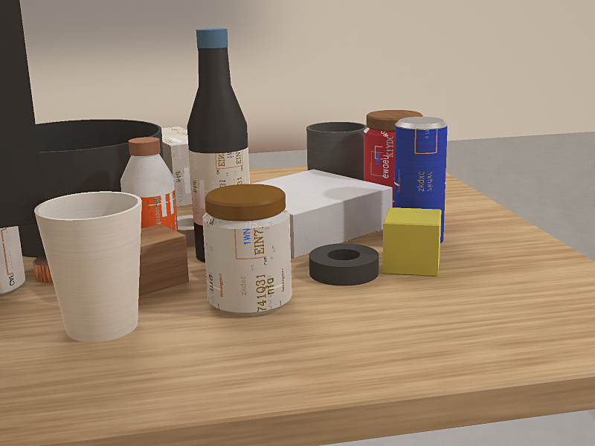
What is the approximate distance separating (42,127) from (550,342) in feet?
2.138

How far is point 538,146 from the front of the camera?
5.406 meters

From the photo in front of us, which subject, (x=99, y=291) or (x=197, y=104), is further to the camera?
(x=197, y=104)

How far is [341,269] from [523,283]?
17.0cm

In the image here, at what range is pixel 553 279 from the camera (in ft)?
2.325

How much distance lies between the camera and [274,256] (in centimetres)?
63.2

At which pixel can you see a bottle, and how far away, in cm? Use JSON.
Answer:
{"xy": [214, 129], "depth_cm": 72.8}

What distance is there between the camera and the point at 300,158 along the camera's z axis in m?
5.224

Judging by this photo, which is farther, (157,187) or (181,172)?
(181,172)

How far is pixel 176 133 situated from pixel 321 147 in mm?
217

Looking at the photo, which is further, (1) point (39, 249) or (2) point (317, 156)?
(2) point (317, 156)

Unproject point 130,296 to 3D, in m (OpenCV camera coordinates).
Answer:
(-0.135, 0.060, 0.609)

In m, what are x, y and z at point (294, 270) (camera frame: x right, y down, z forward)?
(-0.003, 0.047, 0.746)

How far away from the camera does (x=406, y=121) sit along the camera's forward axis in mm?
771

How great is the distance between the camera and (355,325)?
0.623 metres

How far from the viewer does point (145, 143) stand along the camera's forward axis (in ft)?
2.400

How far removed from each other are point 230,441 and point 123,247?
17.9 centimetres

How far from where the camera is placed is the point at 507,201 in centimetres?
407.0
